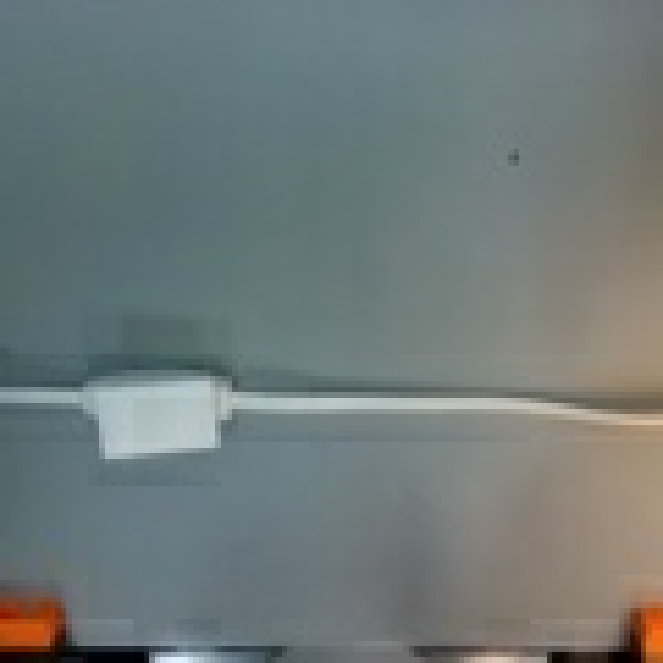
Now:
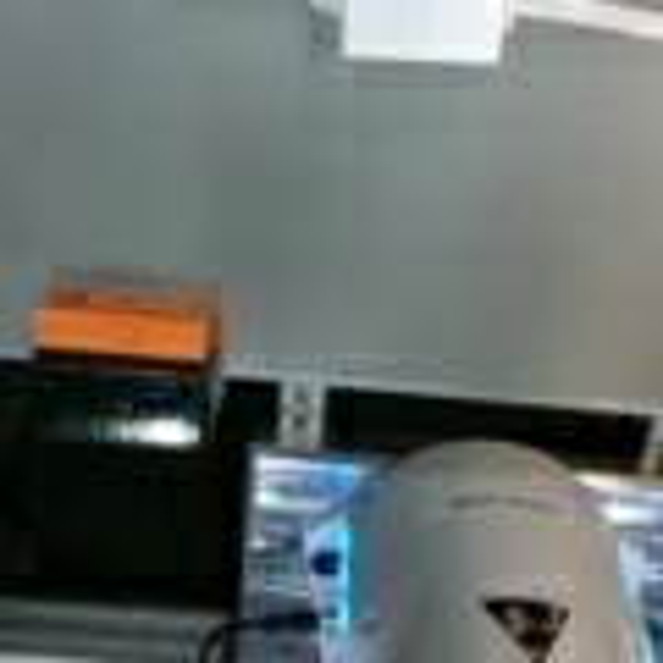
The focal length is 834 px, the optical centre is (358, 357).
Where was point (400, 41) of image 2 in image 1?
[146, 445]
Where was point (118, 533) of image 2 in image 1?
out of view
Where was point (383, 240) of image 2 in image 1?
[178, 547]
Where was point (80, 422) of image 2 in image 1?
out of view
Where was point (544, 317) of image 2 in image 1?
[309, 589]
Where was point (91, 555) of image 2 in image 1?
out of view
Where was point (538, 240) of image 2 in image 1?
[292, 538]
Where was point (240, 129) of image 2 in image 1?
[59, 486]
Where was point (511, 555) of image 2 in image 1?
out of view
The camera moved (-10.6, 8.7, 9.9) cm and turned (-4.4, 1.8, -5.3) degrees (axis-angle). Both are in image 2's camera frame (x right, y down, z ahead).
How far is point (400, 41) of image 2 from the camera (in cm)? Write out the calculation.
Match in image 1: (146, 445)
Lens distortion: small
With the camera's turn undone = (146, 445) rotated by (4.4, -1.8, 5.3) degrees = (115, 360)
Parallax in y = 360 - 41 = 319 px
Pixels from centre = 360 - 357 = 3 px
Depth = (focal length * move down - pixels from centre * move ahead) / parallax = (834 * 8.7 - 3 * 9.9) / 319 = (7255.8 - 29.7) / 319 = 7226.1 / 319 = 22.7 cm
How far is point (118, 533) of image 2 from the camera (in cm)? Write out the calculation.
Match in image 1: out of view, so can't triangulate
Estimated depth ≈ 99.6 cm
